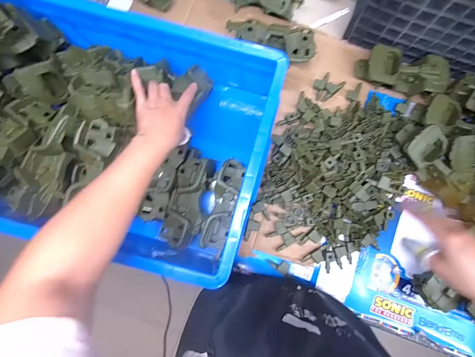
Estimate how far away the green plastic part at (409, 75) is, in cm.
55.8
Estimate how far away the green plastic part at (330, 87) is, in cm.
58.3
